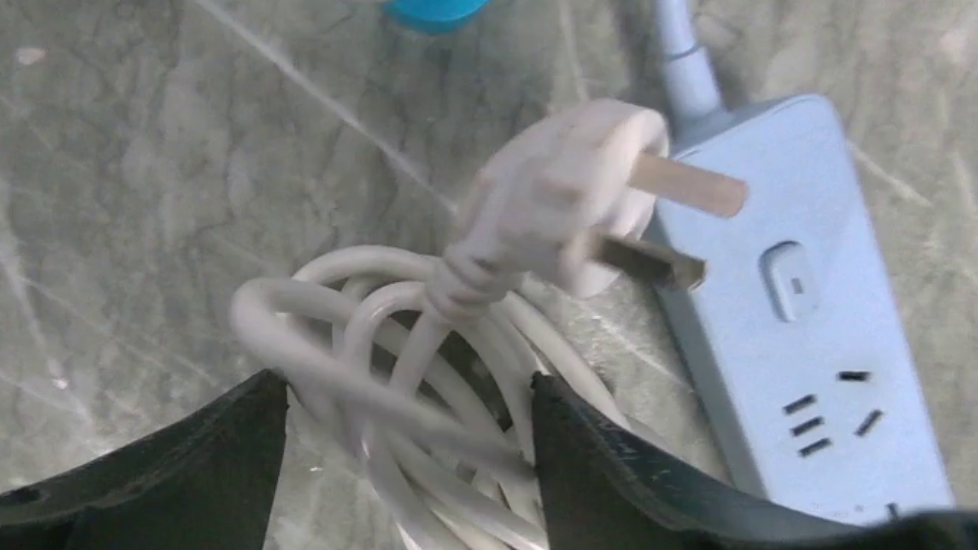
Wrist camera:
### lateral offset of the blue plastic cube socket @ (786, 324) from the gripper fingers?
8.7 centimeters to the right.

### what's the forward distance to the blue plastic cube socket @ (786, 324) from the fingertips along the tool axis
0.9 centimeters.

